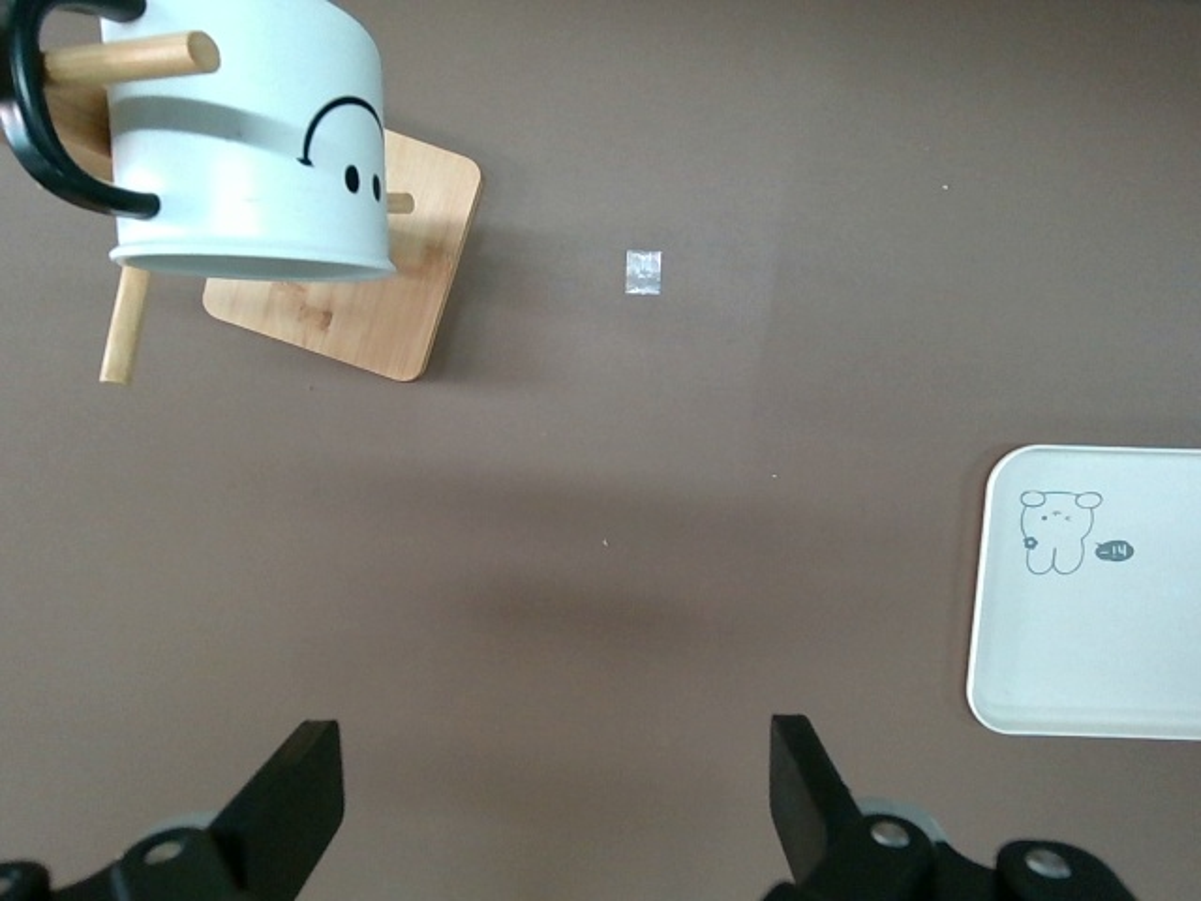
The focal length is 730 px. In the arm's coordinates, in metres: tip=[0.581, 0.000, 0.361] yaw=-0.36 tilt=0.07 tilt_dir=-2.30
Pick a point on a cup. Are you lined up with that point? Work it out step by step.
Cup: at (248, 164)
Going straight down, the gripper lands at: (604, 469)
Error right in the picture ≈ -0.101 m
Error up in the picture ≈ 0.146 m
Picture right, in the arm's axes = (cos(yaw), sin(yaw)) = (cos(-0.36), sin(-0.36)) = (0.936, -0.352)
Picture up, in the arm's axes = (-sin(yaw), cos(yaw)) = (0.352, 0.936)
Move = error right × picture right + error up × picture up = -0.101 × (0.936, -0.352) + 0.146 × (0.352, 0.936) = (-0.043, 0.172) m
Goal = tip + move = (0.581, 0.000) + (-0.043, 0.172) = (0.538, 0.172) m
Distance to move = √((-0.043)² + 0.172²) = 0.177 m
Lined up (within 0.02 m)? 0.177 ≥ 0.02, so no
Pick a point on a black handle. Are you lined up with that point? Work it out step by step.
Black handle: at (30, 132)
Going straight down, the gripper lands at: (604, 469)
Error right in the picture ≈ -0.143 m
Error up in the picture ≈ 0.147 m
Picture right, in the arm's axes = (cos(yaw), sin(yaw)) = (cos(-0.36), sin(-0.36)) = (0.936, -0.352)
Picture up, in the arm's axes = (-sin(yaw), cos(yaw)) = (0.352, 0.936)
Move = error right × picture right + error up × picture up = -0.143 × (0.936, -0.352) + 0.147 × (0.352, 0.936) = (-0.082, 0.188) m
Goal = tip + move = (0.581, 0.000) + (-0.082, 0.188) = (0.499, 0.188) m
Distance to move = √((-0.082)² + 0.188²) = 0.205 m
Lined up (within 0.02 m)? 0.205 ≥ 0.02, so no
